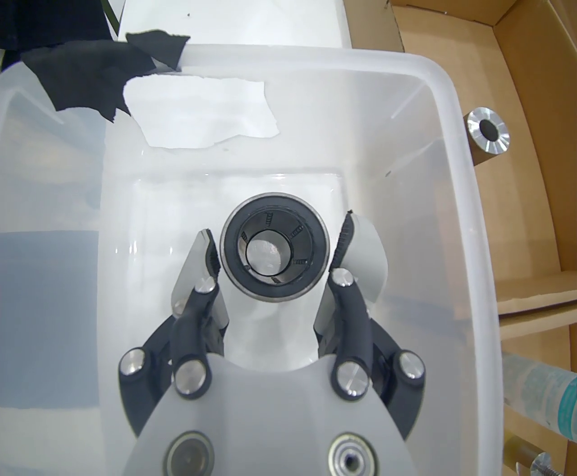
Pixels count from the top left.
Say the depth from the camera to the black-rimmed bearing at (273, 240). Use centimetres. 16.6 centimetres.
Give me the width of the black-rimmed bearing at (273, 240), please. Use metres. 0.050 metres.
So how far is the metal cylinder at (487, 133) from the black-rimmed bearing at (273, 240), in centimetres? 17.4 centimetres.
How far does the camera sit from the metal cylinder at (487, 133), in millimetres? 142 millimetres.
